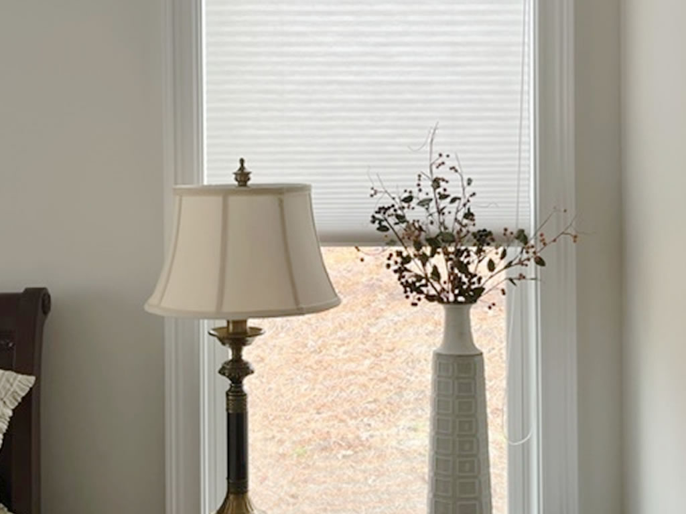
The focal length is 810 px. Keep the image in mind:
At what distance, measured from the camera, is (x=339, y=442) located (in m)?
2.12

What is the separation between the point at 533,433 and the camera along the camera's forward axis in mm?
2059

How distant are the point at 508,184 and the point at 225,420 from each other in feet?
3.11

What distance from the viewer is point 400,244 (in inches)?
79.7

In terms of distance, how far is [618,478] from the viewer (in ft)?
6.72

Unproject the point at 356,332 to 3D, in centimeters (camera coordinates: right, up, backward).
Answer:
(3, -20, -211)

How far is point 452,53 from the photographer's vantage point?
2006 millimetres

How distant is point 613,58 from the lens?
2025 millimetres

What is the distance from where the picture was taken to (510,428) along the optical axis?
2.11 meters

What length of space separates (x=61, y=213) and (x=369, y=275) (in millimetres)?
794

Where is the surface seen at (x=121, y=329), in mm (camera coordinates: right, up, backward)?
(-559, -183, -2035)

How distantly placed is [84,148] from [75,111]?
0.31 ft

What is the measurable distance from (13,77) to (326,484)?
51.7 inches

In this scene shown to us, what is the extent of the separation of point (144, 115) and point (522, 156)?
0.96 metres

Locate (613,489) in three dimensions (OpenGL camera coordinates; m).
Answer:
(0.69, -0.59, -2.05)

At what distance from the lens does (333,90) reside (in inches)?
79.1

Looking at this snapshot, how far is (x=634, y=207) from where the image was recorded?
6.39 feet

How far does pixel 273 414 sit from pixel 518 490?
67 cm
